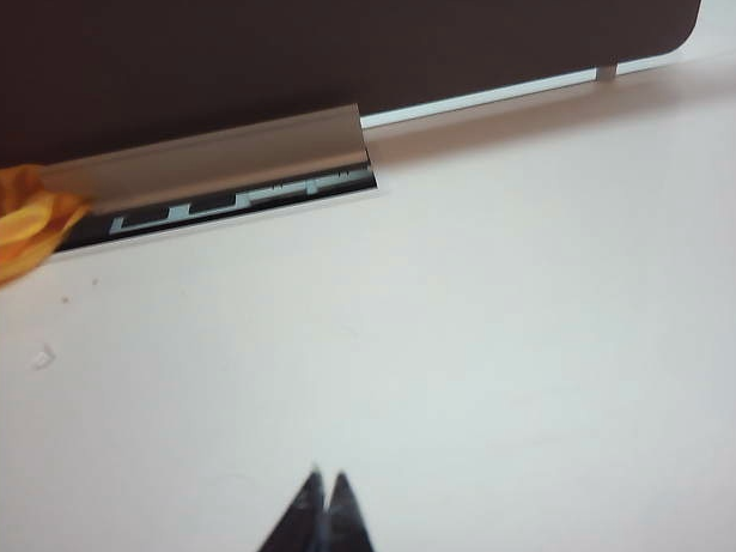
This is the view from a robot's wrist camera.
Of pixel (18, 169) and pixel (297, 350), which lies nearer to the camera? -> pixel (297, 350)
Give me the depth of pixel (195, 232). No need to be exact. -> approx. 58 centimetres
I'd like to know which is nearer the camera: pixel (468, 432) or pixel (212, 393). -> pixel (468, 432)
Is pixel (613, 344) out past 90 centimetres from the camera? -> no
